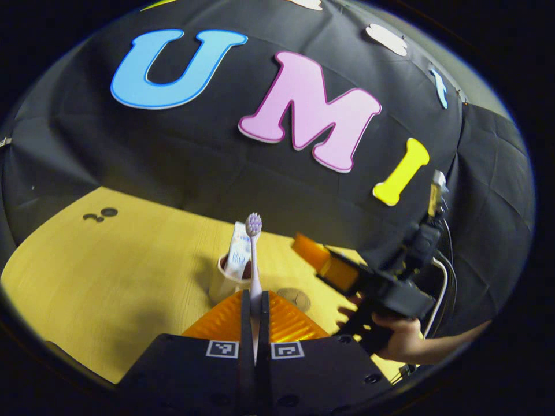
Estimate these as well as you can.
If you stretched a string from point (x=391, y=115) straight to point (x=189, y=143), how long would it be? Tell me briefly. Straight line: 61.4 centimeters.
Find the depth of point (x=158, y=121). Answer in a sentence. It's 34.1 centimeters away.
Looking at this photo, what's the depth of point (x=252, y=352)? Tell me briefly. Roughly 5.8 centimeters.
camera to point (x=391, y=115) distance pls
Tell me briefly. Roughly 44.2 centimeters from the viewpoint.
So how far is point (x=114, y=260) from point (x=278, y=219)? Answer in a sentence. That's roughly 47.2 centimeters.
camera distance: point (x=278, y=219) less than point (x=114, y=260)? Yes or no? no
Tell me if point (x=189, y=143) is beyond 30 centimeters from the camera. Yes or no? yes
